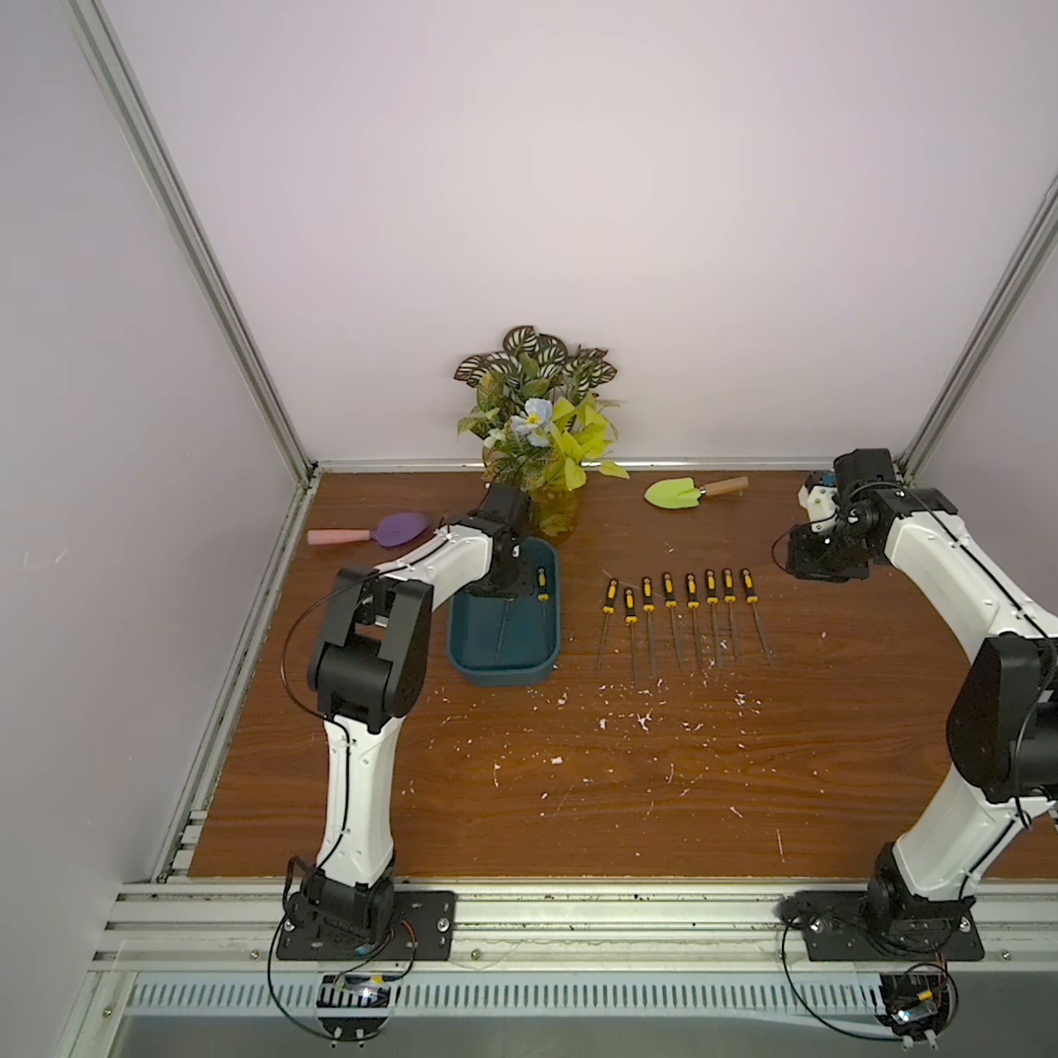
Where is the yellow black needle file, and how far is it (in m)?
(614, 584), 1.051 m
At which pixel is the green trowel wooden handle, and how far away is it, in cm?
(681, 492), 119.0 cm
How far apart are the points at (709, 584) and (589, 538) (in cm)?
22.5
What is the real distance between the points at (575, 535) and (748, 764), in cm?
46.8
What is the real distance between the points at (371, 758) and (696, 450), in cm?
90.0
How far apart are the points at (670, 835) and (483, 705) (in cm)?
31.0
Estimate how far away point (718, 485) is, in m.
1.182
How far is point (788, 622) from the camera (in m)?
1.024
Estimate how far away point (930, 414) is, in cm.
116.3
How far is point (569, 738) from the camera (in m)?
0.900
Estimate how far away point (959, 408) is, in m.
1.128
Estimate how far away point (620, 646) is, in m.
0.992
